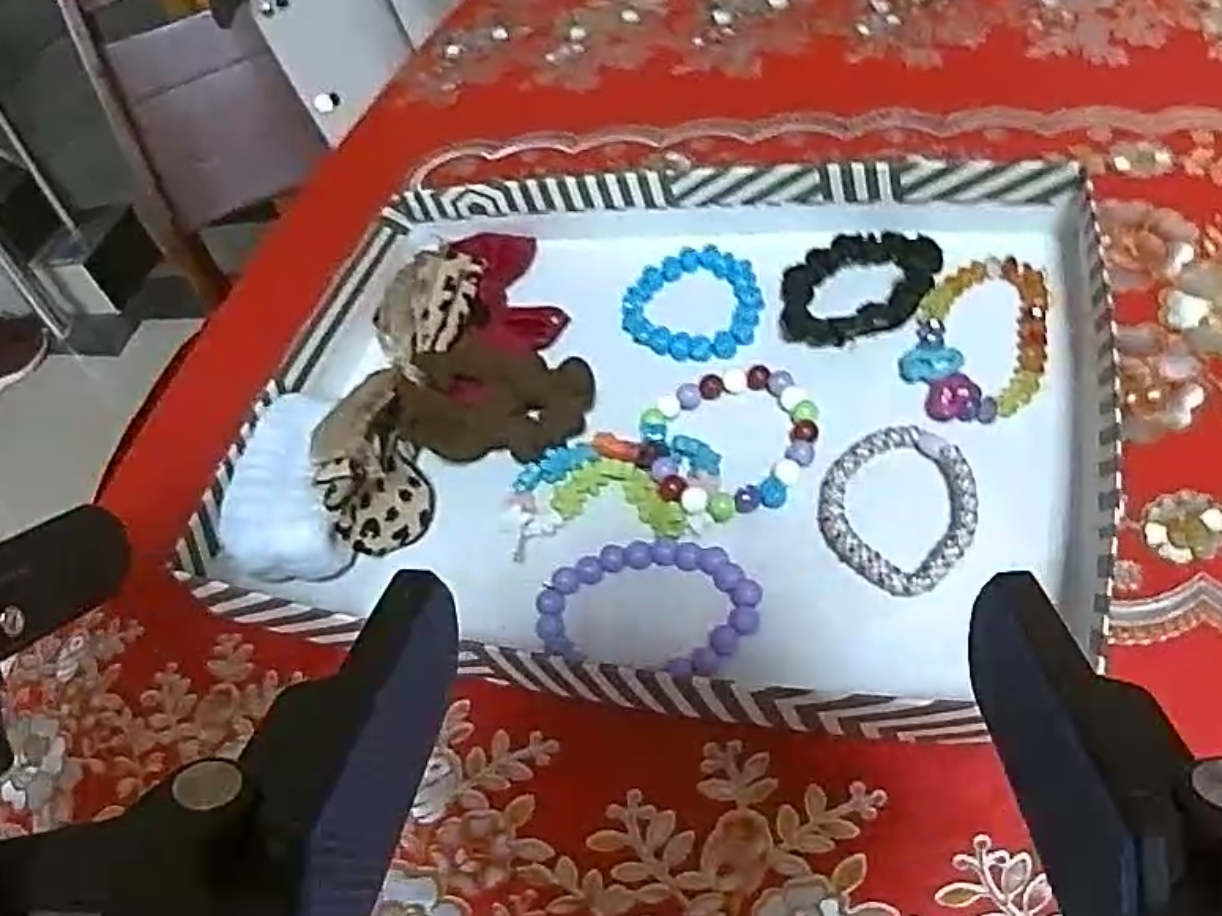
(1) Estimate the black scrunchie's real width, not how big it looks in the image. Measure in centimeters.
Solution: 6.1cm
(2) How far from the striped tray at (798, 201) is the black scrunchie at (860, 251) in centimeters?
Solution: 3.7cm
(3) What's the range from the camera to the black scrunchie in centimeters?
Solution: 39.4cm
